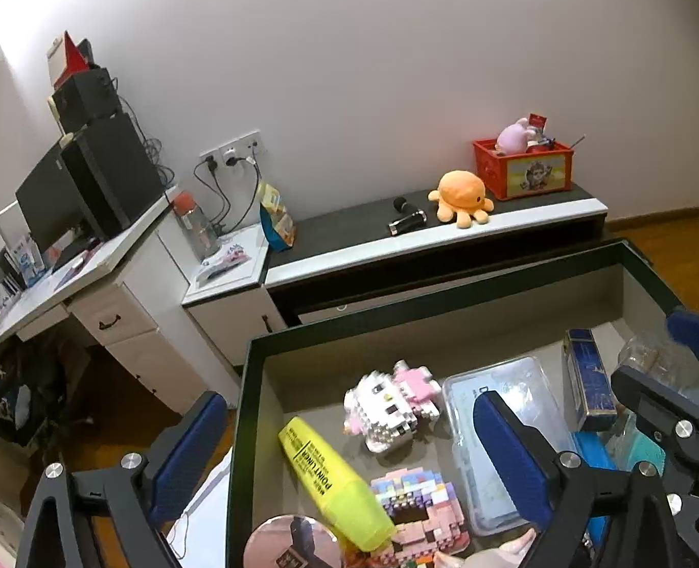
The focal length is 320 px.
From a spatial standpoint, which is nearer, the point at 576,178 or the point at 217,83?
the point at 217,83

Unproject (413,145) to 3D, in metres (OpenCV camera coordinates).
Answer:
(0.228, -0.501, 1.046)

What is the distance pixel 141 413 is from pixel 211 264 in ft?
2.83

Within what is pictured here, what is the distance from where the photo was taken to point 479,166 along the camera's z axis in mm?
1042

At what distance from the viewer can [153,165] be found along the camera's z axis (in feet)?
3.06

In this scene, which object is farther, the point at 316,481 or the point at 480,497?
the point at 316,481

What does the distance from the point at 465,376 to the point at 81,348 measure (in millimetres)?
2531

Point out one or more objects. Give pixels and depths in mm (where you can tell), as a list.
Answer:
- round pink mirror [297, 561]
- fat yellow plastic highlighter [334, 485]: 126 mm

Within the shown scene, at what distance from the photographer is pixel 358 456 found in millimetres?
168

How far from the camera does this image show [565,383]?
0.16 m

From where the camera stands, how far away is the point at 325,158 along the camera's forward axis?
3.484 ft

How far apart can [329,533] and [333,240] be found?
0.94m

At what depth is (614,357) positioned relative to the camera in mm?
159

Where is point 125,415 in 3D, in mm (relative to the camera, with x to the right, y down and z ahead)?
(-1127, 636, 1185)

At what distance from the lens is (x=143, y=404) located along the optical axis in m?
1.21

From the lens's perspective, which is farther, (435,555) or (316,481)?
(316,481)

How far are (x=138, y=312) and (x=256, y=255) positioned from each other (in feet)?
1.38

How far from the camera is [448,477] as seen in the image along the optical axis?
14.2 centimetres
